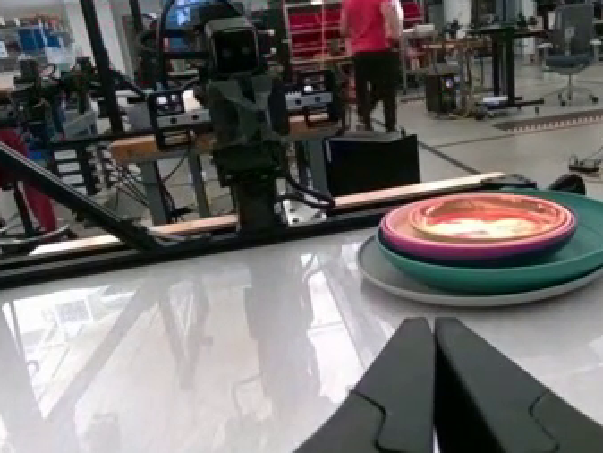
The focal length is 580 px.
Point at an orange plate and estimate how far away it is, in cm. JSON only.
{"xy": [480, 217], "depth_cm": 60.2}
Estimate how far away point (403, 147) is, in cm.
275.0
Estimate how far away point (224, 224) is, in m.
0.780
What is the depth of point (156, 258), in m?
0.725
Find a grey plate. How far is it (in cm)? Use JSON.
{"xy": [383, 276], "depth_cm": 56.4}
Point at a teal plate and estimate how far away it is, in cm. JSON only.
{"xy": [591, 249], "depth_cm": 53.2}
